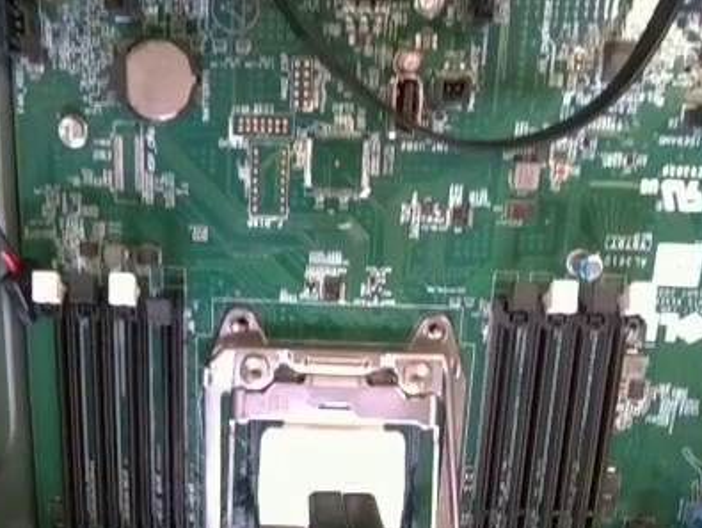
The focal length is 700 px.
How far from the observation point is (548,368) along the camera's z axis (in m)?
0.205

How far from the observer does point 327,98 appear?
0.636 feet

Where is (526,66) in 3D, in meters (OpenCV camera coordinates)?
(0.046, -0.052, 0.195)

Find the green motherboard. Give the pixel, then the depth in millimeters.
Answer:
(343, 171), 197 millimeters

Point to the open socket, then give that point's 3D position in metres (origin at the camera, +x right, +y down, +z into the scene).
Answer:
[335, 370], at (-0.005, 0.031, 0.200)

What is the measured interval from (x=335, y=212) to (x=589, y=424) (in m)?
0.097

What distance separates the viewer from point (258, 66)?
191 millimetres

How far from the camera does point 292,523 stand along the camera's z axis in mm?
204

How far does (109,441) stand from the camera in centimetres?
20.2

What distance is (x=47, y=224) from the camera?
195mm

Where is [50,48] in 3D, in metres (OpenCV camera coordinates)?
(-0.082, -0.059, 0.188)

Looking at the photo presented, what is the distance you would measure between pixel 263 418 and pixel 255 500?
0.087ft

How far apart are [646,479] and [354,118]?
14.0cm

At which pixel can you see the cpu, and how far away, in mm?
(317, 461), 201 mm

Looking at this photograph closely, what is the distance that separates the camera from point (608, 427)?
209mm

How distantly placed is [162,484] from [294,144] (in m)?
0.109

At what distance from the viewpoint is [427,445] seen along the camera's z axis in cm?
20.6
